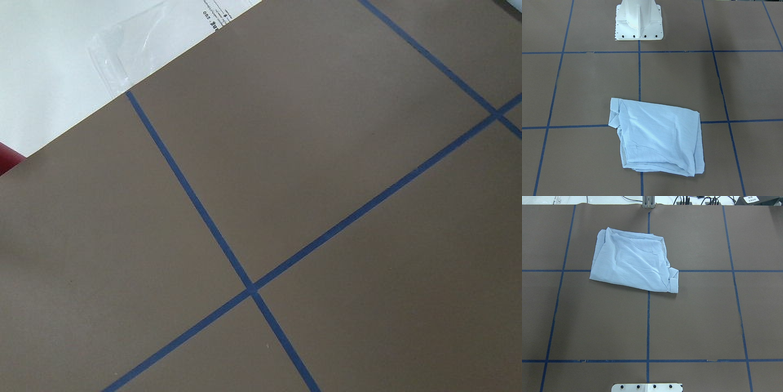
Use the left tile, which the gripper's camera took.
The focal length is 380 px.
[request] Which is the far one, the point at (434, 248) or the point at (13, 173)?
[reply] point at (13, 173)
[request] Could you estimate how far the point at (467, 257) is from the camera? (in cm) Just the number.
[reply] 45.3
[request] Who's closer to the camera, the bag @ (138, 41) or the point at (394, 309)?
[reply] point at (394, 309)
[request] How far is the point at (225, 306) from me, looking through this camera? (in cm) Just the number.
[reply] 48.7
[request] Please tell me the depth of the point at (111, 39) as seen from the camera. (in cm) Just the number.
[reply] 83.7
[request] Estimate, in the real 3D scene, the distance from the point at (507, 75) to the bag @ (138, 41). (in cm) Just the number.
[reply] 69.4
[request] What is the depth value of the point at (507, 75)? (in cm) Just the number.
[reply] 52.2
